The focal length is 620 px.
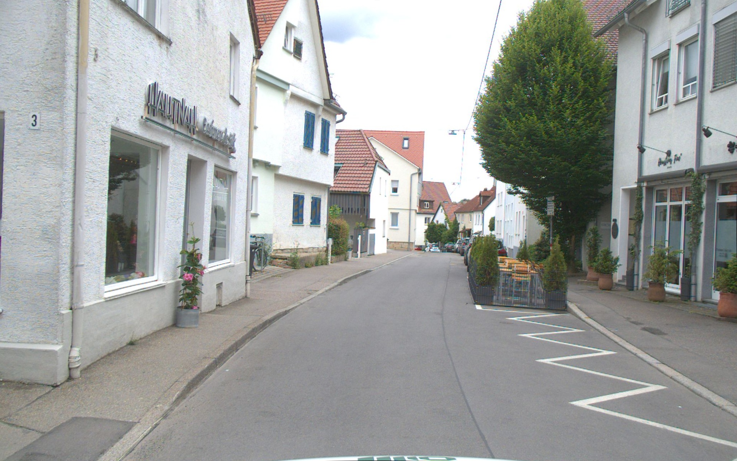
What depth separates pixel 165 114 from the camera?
7693mm

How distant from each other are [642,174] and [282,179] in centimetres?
1186

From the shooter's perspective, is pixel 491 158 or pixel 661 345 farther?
pixel 491 158

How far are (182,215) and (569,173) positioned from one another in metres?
15.3

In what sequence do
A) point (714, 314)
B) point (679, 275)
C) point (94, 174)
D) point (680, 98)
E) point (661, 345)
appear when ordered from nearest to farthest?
point (94, 174)
point (661, 345)
point (714, 314)
point (679, 275)
point (680, 98)

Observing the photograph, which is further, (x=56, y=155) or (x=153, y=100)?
(x=153, y=100)

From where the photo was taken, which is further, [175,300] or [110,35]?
[175,300]

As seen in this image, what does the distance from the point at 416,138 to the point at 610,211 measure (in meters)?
44.3

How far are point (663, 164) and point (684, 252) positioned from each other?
3050 millimetres

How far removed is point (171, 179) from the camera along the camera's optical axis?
8.01 metres

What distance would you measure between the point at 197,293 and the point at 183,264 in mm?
472

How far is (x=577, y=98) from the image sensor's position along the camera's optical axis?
68.2 feet

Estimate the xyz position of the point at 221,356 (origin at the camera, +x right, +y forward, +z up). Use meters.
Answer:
(-1.70, 6.86, -1.37)

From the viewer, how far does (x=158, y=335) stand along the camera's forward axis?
303 inches

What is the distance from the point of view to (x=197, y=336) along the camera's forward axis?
25.5 feet

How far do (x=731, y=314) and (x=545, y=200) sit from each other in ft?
39.6

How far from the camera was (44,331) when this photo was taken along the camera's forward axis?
5159 millimetres

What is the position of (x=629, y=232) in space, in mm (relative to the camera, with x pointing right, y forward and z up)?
(7913, 19222, -168)

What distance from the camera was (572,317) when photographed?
40.9 ft

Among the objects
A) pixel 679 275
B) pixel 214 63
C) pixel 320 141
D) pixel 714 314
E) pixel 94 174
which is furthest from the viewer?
pixel 320 141

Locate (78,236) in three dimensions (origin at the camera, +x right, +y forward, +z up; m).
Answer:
(-2.70, 5.67, -0.09)

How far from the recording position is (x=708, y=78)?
14.8 meters

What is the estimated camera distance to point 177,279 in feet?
27.8
